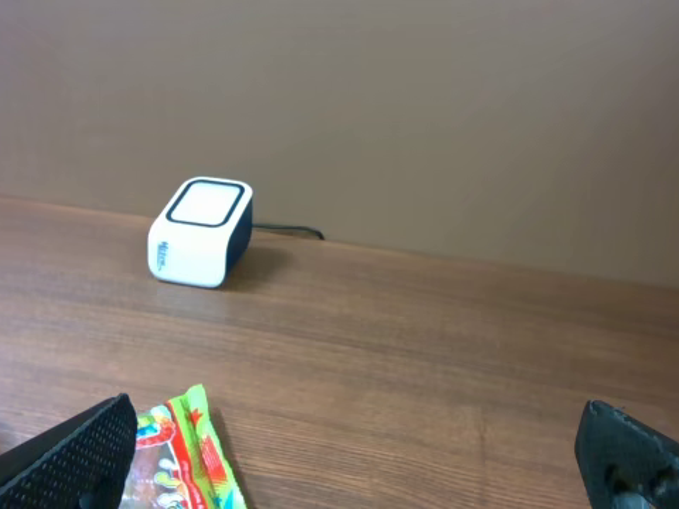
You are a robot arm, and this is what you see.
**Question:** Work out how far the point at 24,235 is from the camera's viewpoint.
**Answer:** 597 millimetres

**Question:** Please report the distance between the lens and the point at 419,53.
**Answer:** 518 millimetres

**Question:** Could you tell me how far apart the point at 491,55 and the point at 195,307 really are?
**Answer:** 421 millimetres

